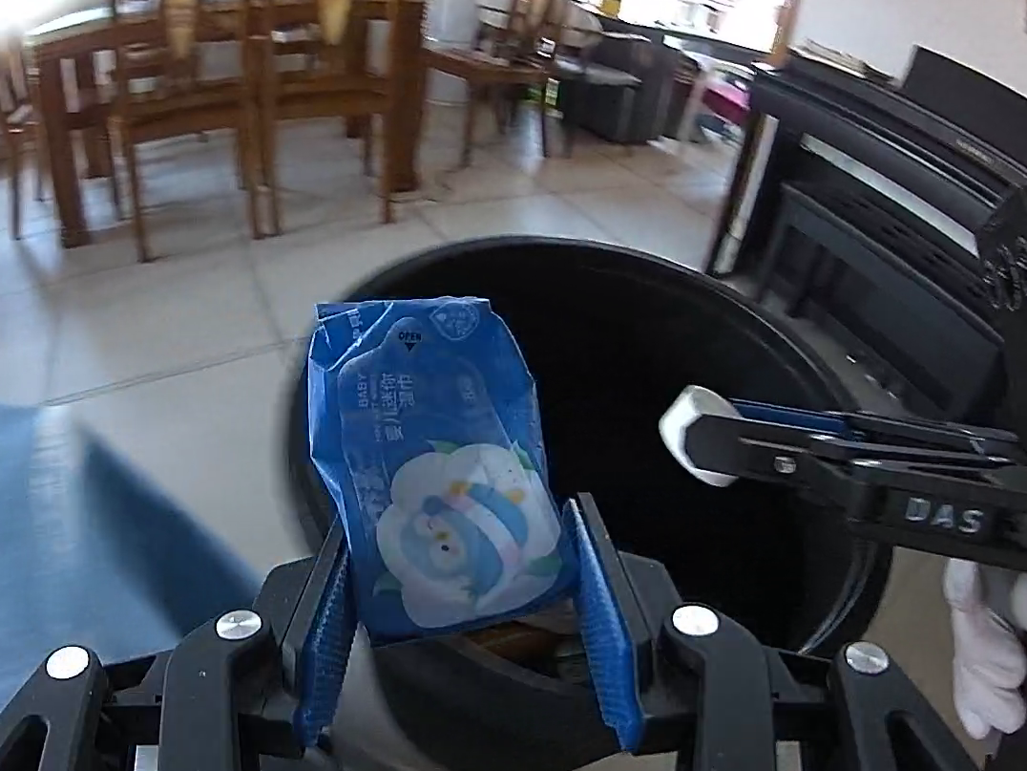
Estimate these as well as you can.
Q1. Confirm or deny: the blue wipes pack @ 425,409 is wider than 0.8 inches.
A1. yes

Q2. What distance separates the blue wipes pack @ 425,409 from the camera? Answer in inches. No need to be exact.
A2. approx. 5 inches

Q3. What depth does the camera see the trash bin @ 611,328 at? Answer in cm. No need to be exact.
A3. approx. 37 centimetres

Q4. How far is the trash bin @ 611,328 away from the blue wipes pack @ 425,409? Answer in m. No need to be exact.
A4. approx. 0.27 metres

